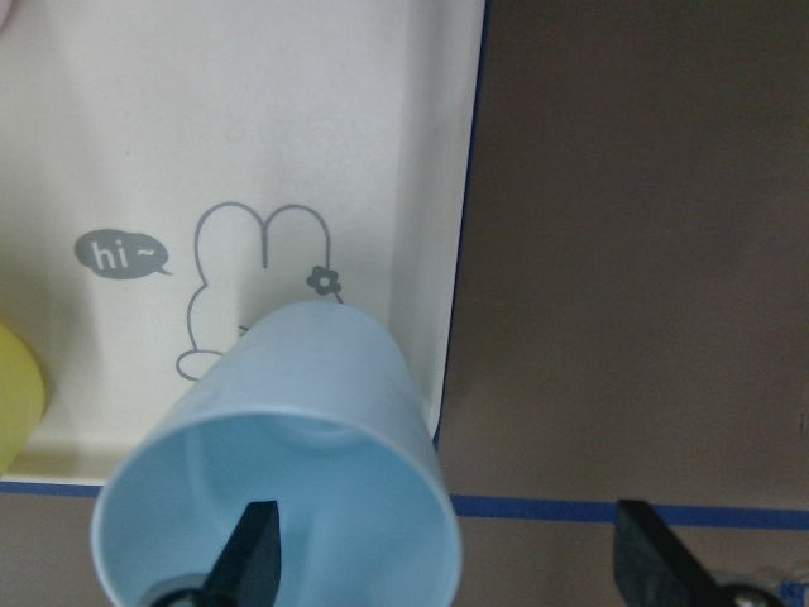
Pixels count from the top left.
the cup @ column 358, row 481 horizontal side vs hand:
Left
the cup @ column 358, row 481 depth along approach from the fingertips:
2.3 centimetres
